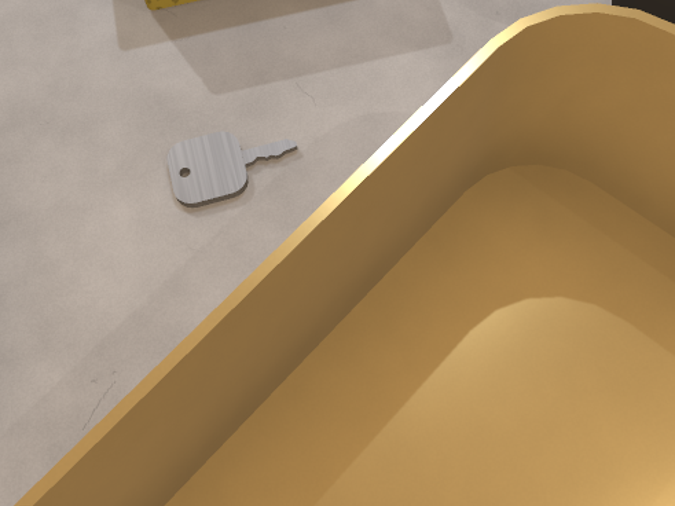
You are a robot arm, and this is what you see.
Prompt: Is it the bin seen at <462, 355> or pixel <26, 15> that's closer to the camera?
Response: the bin seen at <462, 355>

Prompt: How much farther away does pixel <124, 325> sit than pixel <118, 488>? (Unit: centimeters)
Response: roughly 6.5 centimeters

Prompt: Find the distance between the bin seen at <462, 355> and the key seen at <216, 167>. (Unit: centimeters)
Response: roughly 10.7 centimeters

Prompt: How much distance separates the camera from the key seen at <216, 167>? (Unit: centimeters)
Response: roughly 25.9 centimeters

Prompt: Tell me if pixel <150, 206> is beyond 40 centimeters from the camera.
Response: nope

